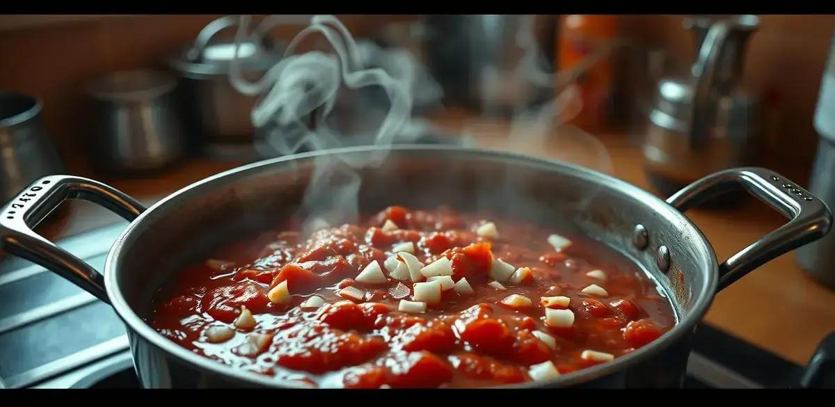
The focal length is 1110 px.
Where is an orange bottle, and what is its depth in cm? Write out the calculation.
Position in the image: (595, 75)
Endpoints: (584, 15), (595, 131)
Span in pixels = √((595 - 584)² + (131 - 15)²) = 117 px
True span ≈ 16.0 cm
Distance = focal length · true span / span in pixels = 1110 · 16.0 / 117 = 151.8 cm
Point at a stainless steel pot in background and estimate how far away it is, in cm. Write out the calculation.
Position in the image: (216, 88)
Endpoints: (209, 149), (228, 16)
Span in pixels = √((228 - 209)² + (149 - 16)²) = 134 px
True span ≈ 17.1 cm
Distance = focal length · true span / span in pixels = 1110 · 17.1 / 134 = 141.6 cm
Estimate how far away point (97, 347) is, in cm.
104.9
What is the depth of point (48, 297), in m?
1.108
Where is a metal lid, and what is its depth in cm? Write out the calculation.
Position in the image: (223, 53)
Endpoints: (168, 58), (279, 49)
Span in pixels = √((279 - 168)² + (58 - 49)²) = 111 px
True span ≈ 14.0 cm
Distance = focal length · true span / span in pixels = 1110 · 14.0 / 111 = 140.0 cm
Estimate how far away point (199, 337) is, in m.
0.952
